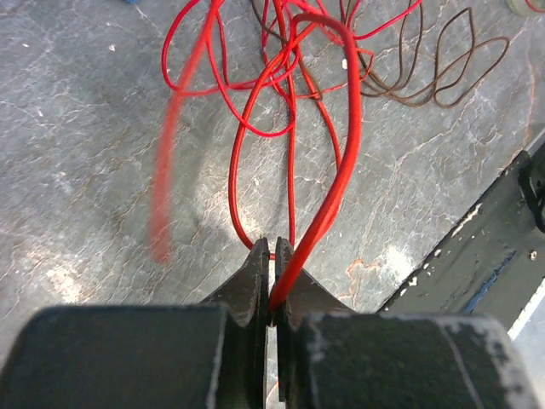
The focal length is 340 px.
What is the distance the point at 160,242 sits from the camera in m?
0.17

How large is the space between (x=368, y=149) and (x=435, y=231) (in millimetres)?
87

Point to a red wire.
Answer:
(341, 170)

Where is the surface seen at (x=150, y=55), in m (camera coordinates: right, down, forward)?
(-0.063, -0.074, 0.164)

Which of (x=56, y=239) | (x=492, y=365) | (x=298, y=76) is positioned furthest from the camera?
(x=298, y=76)

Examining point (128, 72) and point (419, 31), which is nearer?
point (128, 72)

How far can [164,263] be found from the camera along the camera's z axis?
16.9 cm

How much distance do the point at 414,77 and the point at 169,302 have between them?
221mm

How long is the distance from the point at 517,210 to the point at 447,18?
173 mm

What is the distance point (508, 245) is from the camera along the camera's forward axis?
0.29 metres

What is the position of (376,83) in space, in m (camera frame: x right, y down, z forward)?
(0.067, -0.082, 0.224)

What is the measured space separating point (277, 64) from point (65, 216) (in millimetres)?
133

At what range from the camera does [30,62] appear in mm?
143

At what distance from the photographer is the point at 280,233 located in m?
0.20

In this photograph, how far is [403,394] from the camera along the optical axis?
0.03 metres

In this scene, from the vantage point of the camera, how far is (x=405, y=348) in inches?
1.22

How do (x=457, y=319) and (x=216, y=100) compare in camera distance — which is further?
(x=216, y=100)

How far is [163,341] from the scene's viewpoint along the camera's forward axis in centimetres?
3.1
